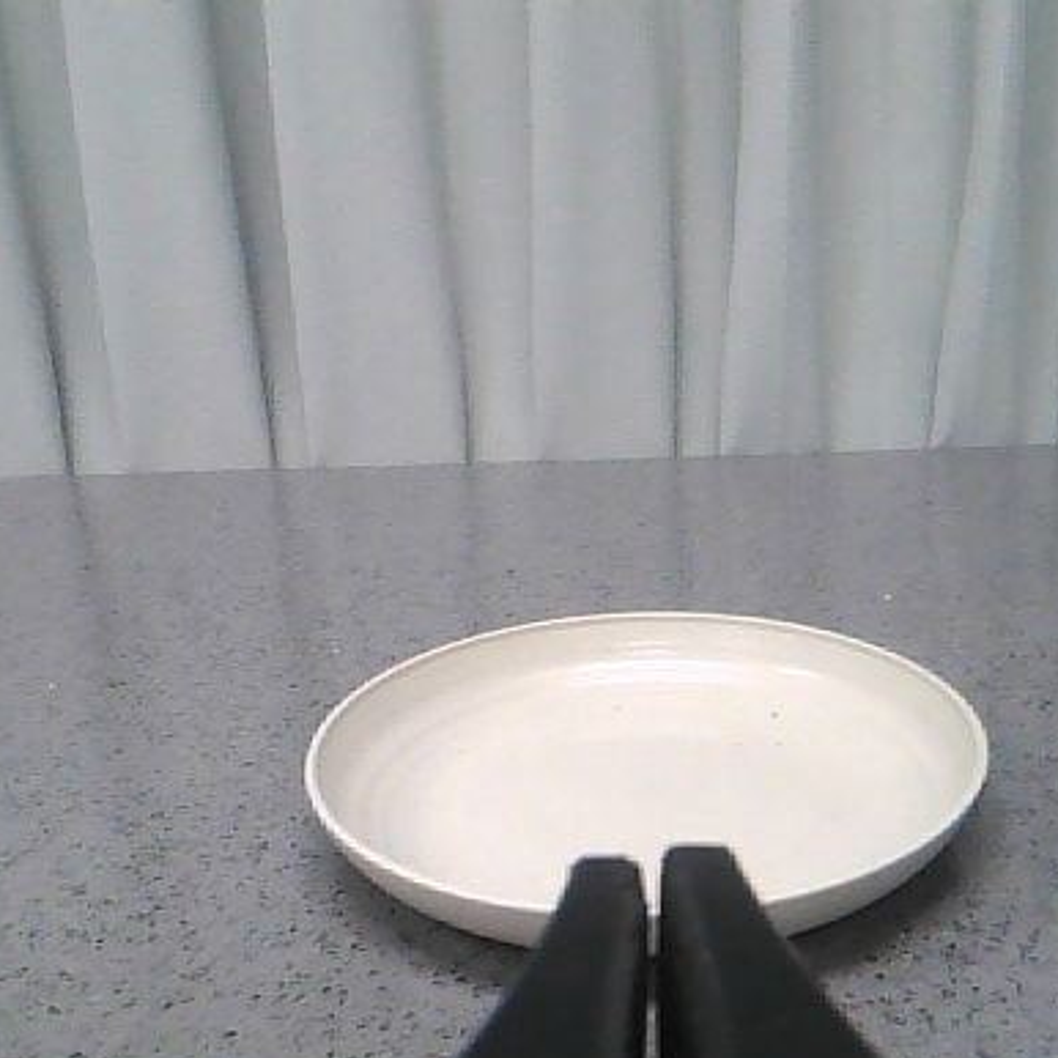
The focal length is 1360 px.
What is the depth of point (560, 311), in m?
0.815
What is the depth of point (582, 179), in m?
0.791
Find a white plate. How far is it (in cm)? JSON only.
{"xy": [522, 752], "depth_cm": 43.6}
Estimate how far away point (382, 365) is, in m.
0.824
